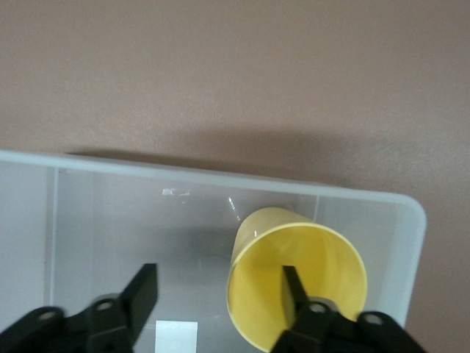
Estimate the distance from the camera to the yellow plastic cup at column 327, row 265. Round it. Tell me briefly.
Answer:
It's 20 centimetres away.
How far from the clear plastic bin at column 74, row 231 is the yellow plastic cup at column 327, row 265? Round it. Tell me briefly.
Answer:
Just about 19 centimetres.
